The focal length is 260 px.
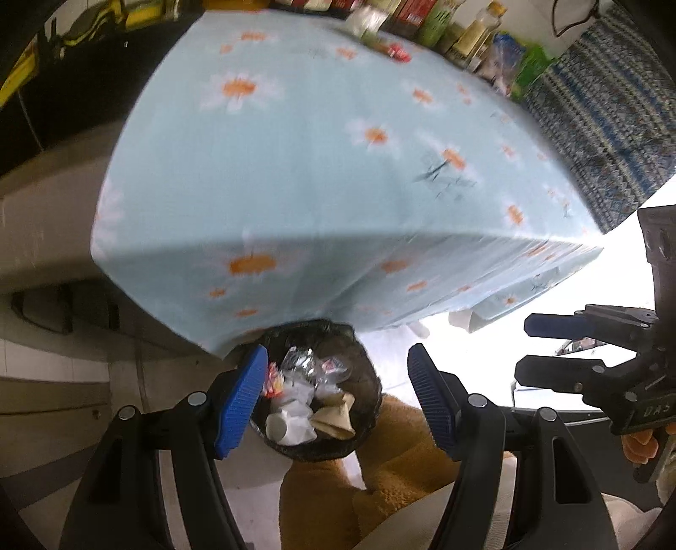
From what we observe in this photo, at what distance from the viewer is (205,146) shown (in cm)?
11.0

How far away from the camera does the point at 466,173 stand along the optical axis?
18.0 cm

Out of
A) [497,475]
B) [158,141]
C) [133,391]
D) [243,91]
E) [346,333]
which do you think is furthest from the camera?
[133,391]

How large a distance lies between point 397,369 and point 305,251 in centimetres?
103.8

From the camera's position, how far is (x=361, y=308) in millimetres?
356

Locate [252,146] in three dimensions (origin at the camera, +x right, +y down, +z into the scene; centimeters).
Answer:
(-4.6, -7.2, 12.0)

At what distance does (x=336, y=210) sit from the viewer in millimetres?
123

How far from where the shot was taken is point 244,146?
0.118 meters

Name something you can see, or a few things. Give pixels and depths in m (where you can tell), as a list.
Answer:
- black bag (363, 372): 0.461 m
- small red wrapper (399, 52)
- table (295, 169): 0.124 m

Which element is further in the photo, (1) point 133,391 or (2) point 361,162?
(1) point 133,391

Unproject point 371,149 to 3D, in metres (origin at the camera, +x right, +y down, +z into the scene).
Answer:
(0.020, -0.083, 0.148)

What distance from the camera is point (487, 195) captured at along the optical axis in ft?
0.596

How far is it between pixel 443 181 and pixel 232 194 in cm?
13.8

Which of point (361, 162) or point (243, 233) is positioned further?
point (361, 162)

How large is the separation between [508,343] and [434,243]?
5.001 feet

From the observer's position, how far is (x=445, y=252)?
7.07 inches

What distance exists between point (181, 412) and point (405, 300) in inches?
12.34

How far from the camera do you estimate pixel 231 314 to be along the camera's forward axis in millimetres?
234
